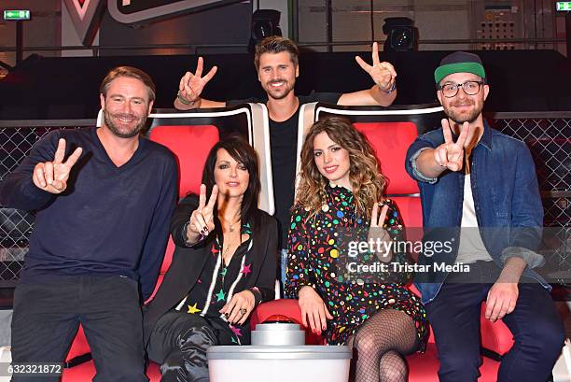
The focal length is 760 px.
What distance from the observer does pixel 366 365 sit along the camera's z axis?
2023mm

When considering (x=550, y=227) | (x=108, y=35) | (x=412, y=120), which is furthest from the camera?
(x=108, y=35)

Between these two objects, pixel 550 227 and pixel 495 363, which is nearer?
pixel 495 363

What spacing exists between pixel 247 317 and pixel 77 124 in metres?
2.04

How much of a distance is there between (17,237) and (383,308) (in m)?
3.67

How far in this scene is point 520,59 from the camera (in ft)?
22.2

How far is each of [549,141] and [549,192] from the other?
171cm

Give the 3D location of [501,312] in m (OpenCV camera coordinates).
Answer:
(0.62, 0.35, 2.17)

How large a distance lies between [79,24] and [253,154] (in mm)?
5758

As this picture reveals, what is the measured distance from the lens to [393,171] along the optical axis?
2.64m

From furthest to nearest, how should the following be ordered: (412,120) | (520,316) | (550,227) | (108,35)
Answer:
(108,35), (550,227), (412,120), (520,316)

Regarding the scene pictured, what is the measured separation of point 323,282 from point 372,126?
622 millimetres

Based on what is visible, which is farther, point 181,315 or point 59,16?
point 59,16

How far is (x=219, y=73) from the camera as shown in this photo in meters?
6.62

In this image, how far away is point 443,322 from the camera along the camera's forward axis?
2.19m

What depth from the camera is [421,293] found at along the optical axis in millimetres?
2393

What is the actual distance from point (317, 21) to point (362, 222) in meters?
6.30

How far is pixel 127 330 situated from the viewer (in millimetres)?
2199

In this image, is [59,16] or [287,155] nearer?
[287,155]

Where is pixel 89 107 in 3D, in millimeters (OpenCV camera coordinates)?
(-1682, -711, 6512)

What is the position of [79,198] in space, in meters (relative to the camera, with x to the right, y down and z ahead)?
(-0.64, 0.02, 2.35)

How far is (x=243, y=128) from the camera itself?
8.79 ft

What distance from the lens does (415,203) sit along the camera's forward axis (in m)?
2.64
